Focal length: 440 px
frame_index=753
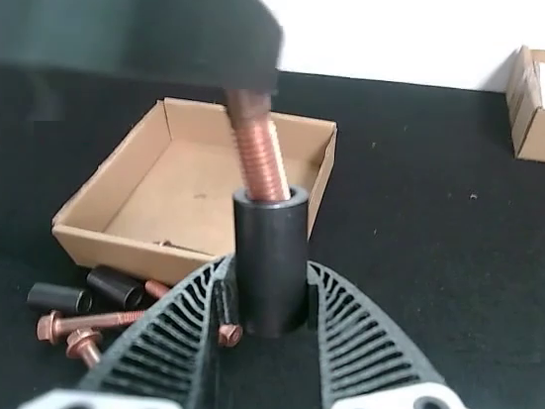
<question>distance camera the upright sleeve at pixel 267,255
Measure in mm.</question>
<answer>114</answer>
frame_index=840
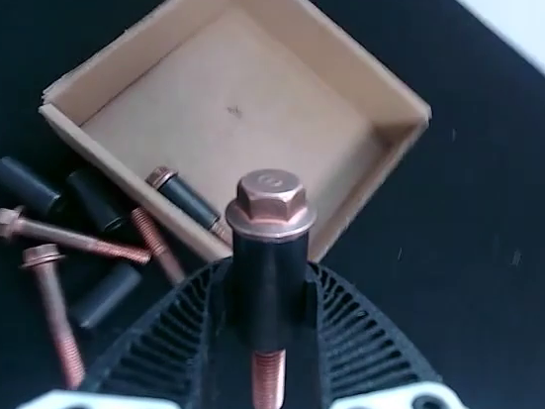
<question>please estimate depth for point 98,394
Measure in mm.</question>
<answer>80</answer>
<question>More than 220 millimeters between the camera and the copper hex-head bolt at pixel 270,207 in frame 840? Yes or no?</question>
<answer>No</answer>
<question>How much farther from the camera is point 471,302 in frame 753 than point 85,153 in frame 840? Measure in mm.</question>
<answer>41</answer>
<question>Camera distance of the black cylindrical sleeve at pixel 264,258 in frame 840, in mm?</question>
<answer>112</answer>
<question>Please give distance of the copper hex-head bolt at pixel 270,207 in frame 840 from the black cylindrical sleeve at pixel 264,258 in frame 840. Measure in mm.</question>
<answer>13</answer>
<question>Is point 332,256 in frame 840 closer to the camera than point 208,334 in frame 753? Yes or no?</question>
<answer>No</answer>
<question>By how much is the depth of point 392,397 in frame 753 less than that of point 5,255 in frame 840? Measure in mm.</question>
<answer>168</answer>
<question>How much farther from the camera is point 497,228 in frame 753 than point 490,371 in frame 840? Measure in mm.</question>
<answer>50</answer>
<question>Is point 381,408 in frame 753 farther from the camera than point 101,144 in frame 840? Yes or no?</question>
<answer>No</answer>
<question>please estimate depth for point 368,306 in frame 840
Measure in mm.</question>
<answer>106</answer>
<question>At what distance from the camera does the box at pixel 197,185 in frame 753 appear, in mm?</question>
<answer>382</answer>
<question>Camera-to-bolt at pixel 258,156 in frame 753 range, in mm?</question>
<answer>108</answer>
